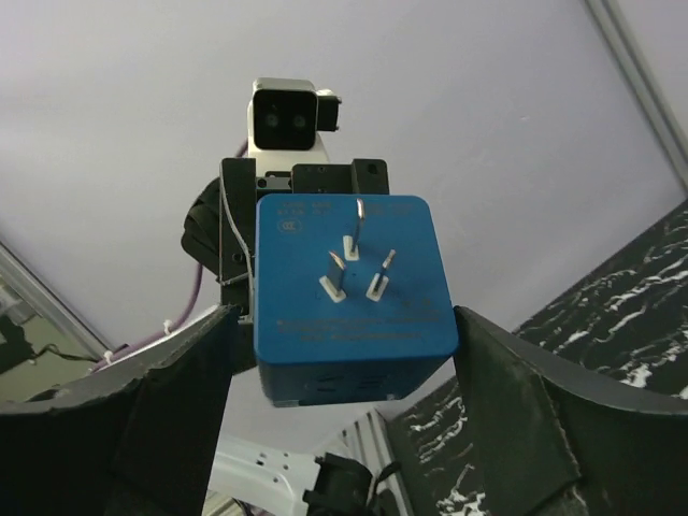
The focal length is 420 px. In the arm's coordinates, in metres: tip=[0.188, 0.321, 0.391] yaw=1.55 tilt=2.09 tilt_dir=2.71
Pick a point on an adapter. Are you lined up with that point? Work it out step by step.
Adapter: pixel (355, 323)
Spot straight below the gripper: (343, 317)
Offset right in the picture ≈ 0.008 m
Offset up in the picture ≈ -0.027 m
Picture right, in the arm's axes = (cos(yaw), sin(yaw)) = (cos(1.55), sin(1.55)) = (0.021, 1.000)
Picture up, in the arm's axes = (-sin(yaw), cos(yaw)) = (-1.000, 0.021)
Move = offset right × picture right + offset up × picture up = 0.008 × (0.021, 1.000) + (-0.027) × (-1.000, 0.021) = (0.027, 0.007) m
Goal = tip + move = (0.188, 0.321) + (0.027, 0.007) = (0.215, 0.328) m
Length of the move = √(0.027² + 0.007²) = 0.028 m
Lined up (within 0.02 m)? 0.028 ≥ 0.02, so no
